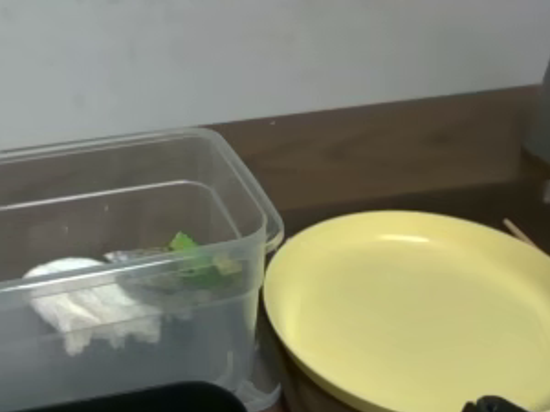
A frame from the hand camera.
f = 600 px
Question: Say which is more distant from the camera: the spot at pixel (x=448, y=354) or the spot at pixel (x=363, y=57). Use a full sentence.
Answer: Out of the spot at pixel (x=448, y=354) and the spot at pixel (x=363, y=57), the one further from the camera is the spot at pixel (x=363, y=57).

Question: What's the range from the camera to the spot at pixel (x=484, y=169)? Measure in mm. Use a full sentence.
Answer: From where the picture was taken, the spot at pixel (x=484, y=169) is about 547 millimetres away.

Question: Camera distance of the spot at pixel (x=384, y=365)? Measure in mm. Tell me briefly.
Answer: The depth of the spot at pixel (x=384, y=365) is 329 millimetres.

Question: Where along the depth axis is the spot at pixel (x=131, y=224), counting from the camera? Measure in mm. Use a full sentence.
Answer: The distance from the camera to the spot at pixel (x=131, y=224) is 370 millimetres.

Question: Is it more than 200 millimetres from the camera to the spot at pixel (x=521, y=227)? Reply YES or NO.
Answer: YES

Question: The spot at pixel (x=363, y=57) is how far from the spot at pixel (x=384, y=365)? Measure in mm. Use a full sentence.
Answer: The real-world distance between the spot at pixel (x=384, y=365) and the spot at pixel (x=363, y=57) is approximately 396 millimetres.

